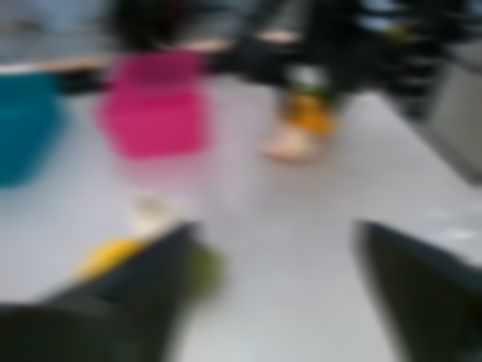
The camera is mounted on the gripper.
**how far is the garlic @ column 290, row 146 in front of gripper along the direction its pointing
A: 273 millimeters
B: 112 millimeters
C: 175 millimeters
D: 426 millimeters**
A

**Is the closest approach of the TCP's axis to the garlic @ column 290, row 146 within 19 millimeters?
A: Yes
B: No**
B

